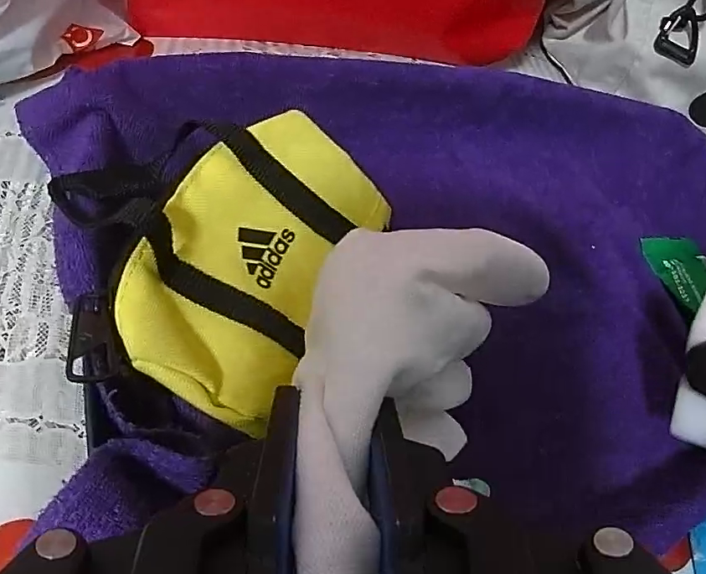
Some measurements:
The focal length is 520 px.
Q1. Estimate how far from the lens the spot at pixel [31, 477] is. In centimeters, please. A rough figure will do. Use a full sentence.
A1. The distance from the camera to the spot at pixel [31, 477] is 13 centimetres.

Q2. Figure out the depth difference between the spot at pixel [63, 63] and the closer spot at pixel [268, 167]
In centimeters, please. A rough figure will do. Use a full sentence.
A2. The spot at pixel [63, 63] is more remote from the camera than the spot at pixel [268, 167] by 4 centimetres.

Q3. Depth reading at the spot at pixel [270, 112] (centimeters)? A rough figure will do. Use a full sentence.
A3. From the viewpoint of this photo, the spot at pixel [270, 112] is 19 centimetres away.

Q4. Of the spot at pixel [491, 511] and the spot at pixel [6, 90], which has the smaller depth? Use a full sentence.
A4. Comparing the spot at pixel [491, 511] and the spot at pixel [6, 90], the smaller distance from the camera belongs to the spot at pixel [491, 511].

Q5. depth from camera for the spot at pixel [451, 185]
In centimeters, please. A rough figure will do. Use a full sentence.
A5. The depth at the spot at pixel [451, 185] is 23 centimetres.

